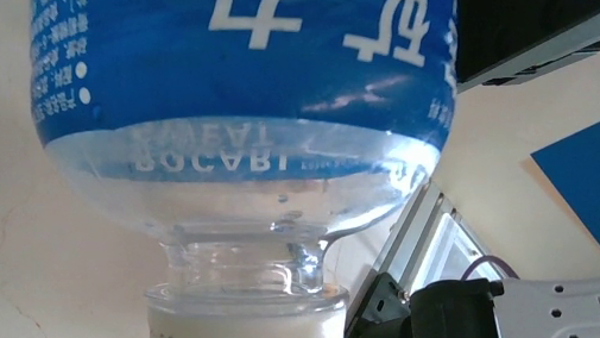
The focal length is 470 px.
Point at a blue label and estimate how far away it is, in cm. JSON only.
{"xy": [313, 19], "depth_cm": 6.0}
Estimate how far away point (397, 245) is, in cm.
56.1
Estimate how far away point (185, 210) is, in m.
0.068
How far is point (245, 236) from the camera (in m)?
0.072
